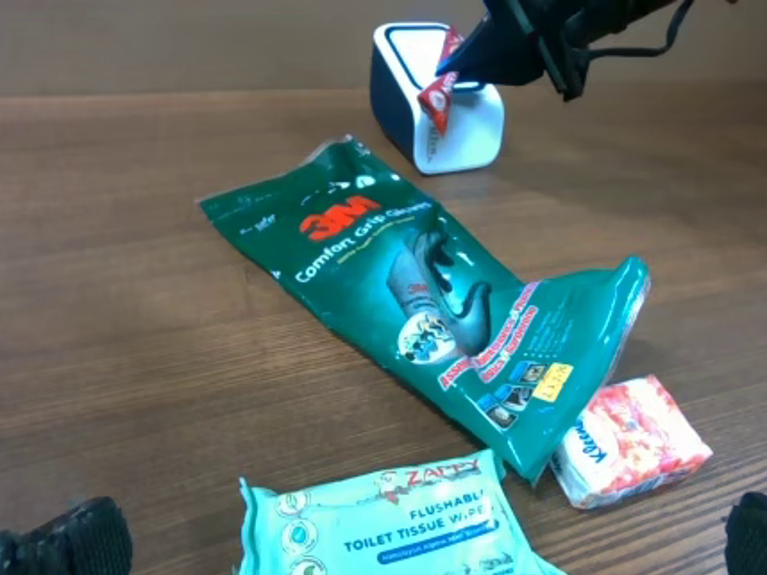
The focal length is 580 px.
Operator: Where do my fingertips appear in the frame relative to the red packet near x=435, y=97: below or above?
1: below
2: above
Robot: 1
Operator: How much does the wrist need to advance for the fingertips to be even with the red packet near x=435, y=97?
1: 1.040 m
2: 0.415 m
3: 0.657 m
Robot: 2
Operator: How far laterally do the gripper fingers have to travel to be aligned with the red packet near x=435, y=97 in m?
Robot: 0.003 m right.
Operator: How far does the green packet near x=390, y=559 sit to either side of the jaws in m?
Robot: 0.014 m left.
